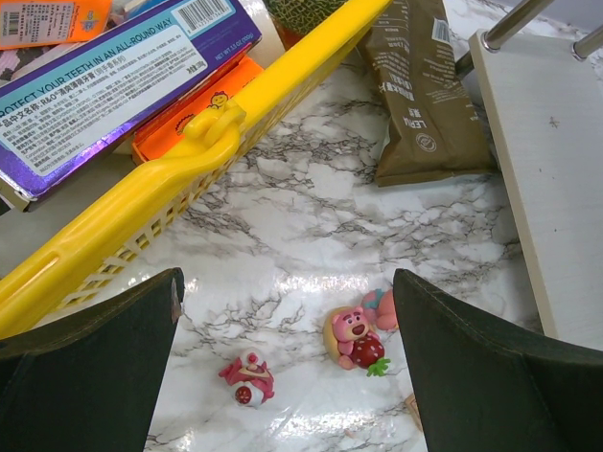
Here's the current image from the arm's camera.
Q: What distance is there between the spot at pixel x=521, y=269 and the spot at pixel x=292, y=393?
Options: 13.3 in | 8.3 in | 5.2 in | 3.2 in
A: 13.3 in
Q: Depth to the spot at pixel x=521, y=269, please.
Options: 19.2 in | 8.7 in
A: 19.2 in
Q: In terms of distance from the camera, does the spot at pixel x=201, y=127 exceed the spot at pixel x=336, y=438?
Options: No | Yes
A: No
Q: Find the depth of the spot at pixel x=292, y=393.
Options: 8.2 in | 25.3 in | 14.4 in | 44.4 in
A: 14.4 in
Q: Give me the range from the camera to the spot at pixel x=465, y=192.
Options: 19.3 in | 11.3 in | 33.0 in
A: 19.3 in
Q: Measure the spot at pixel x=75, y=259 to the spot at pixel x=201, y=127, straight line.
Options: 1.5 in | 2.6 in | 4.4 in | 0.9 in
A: 2.6 in
